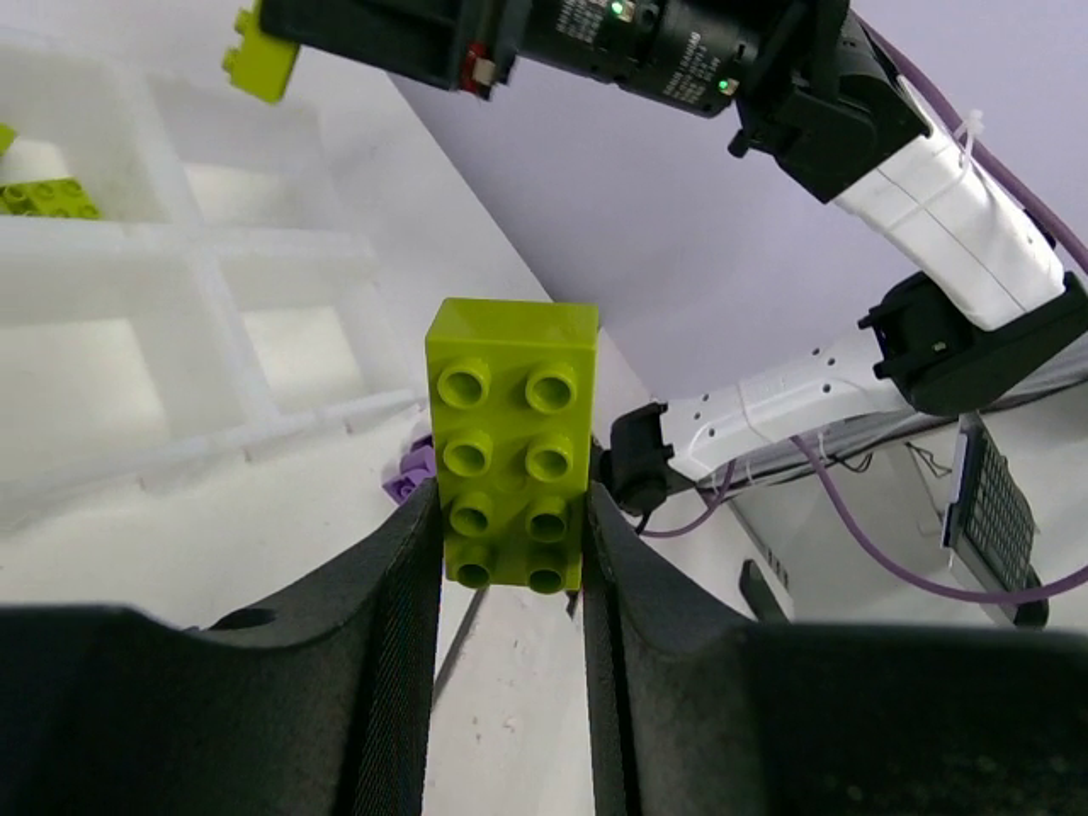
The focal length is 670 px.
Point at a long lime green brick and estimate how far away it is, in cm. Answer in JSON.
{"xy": [512, 366], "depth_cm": 11.9}
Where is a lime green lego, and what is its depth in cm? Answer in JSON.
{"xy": [259, 67], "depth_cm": 27.6}
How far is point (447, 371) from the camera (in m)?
0.12
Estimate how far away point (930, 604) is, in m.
1.16
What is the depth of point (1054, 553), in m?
1.02
